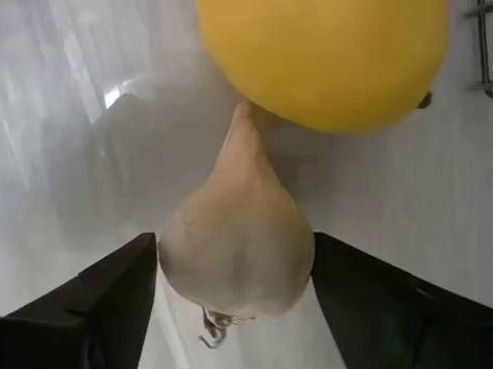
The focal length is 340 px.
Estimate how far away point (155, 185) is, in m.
0.131
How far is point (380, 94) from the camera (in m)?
0.084
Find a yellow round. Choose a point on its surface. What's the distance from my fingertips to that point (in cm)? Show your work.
Where the fingertips would meet: pixel (232, 250), depth: about 11.0 cm
Yellow round: pixel (331, 60), depth: about 8.3 cm
Ahead = object depth - fingertip depth = 8.3 - 11.0 = -2.7 cm
Right of the fingertips: about 2.2 cm
Down from the fingertips: about -5.1 cm
Straight-line distance = sqrt(ahead^2 + right^2 + down^2) = sqrt((-2.7)^2 + 2.2^2 + (-5.1)^2) = 6.2 cm
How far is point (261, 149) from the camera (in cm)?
10.8
